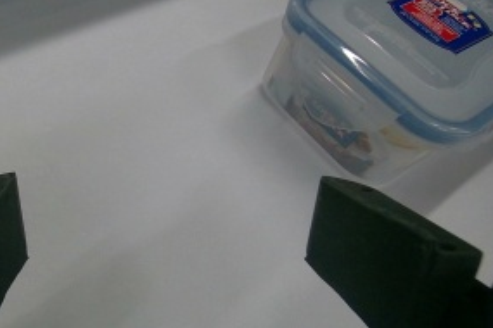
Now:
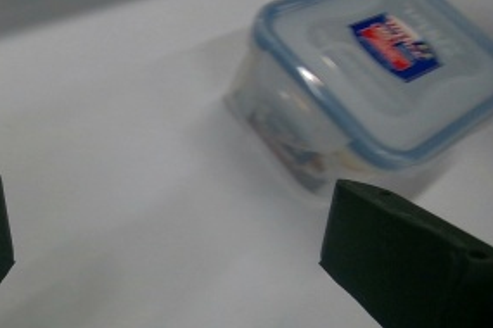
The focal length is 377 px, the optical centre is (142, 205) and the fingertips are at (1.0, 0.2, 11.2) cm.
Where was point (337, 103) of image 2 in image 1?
[382, 79]
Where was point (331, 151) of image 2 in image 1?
[377, 129]
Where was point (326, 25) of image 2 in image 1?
[363, 3]
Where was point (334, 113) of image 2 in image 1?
[380, 89]
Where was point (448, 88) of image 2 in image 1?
out of view
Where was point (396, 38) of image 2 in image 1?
[441, 10]
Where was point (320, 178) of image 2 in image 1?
[367, 159]
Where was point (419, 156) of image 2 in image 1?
[478, 126]
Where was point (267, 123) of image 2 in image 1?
[306, 107]
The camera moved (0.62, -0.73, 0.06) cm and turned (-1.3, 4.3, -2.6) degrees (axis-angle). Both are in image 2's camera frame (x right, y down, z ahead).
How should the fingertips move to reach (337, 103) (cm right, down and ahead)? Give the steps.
Same point in image 1: (382, 79)
Lens distortion: small
Corrected for the turn = (382, 79) rotated by (1.3, -4.3, 2.6) degrees = (351, 85)
Parallax in y = 85 - 103 = -18 px
Pixels from centre = 85 - 205 = -120 px
Depth = (focal length * move down - pixels from centre * move ahead) / parallax = (377 * (-0.73) - (-120) * 0.06) / (-18) = (-275.21 - (-7.2)) / (-18) = -268.01 / (-18) = 14.9 cm
Right of the camera = (x - centre x) * depth / focal length = (337 - 142) * 14.9 / 377 = 7.7 cm
Down from the camera = (y - centre y) * depth / focal length = (103 - 205) * 14.9 / 377 = -4.0 cm
Offset = (right, down, depth) - fingertips = (7.7, -4.0, 14.9) - (1.0, 0.2, 11.2) = (6.7, -4.2, 3.7) cm
Would closing now pinch that exact spot? no
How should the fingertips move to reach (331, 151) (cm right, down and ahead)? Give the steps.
Same point in image 1: (377, 129)
Lens distortion: small
Corrected for the turn = (377, 129) rotated by (1.3, -4.3, 2.6) degrees = (344, 133)
Parallax in y = 133 - 151 = -18 px
Pixels from centre = 133 - 205 = -72 px
Depth = (focal length * move down - pixels from centre * move ahead) / parallax = (377 * (-0.73) - (-72) * 0.06) / (-18) = (-275.21 - (-4.32)) / (-18) = -270.89 / (-18) = 15.0 cm
Right of the camera = (x - centre x) * depth / focal length = (331 - 142) * 15.0 / 377 = 7.5 cm
Down from the camera = (y - centre y) * depth / focal length = (151 - 205) * 15.0 / 377 = -2.1 cm
Offset = (right, down, depth) - fingertips = (7.5, -2.1, 15.0) - (1.0, 0.2, 11.2) = (6.5, -2.3, 3.8) cm
Would closing now pinch that exact spot? no
